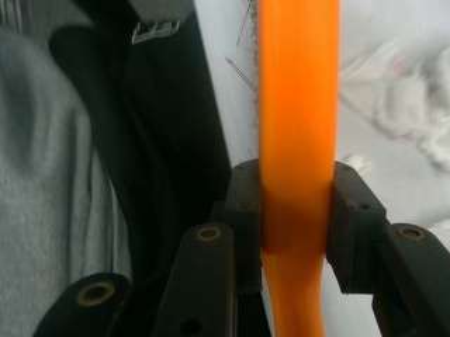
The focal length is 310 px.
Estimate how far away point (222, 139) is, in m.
0.195
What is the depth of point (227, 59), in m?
0.194
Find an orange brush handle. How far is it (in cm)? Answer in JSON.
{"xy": [298, 23], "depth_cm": 7.9}
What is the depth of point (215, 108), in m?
0.199
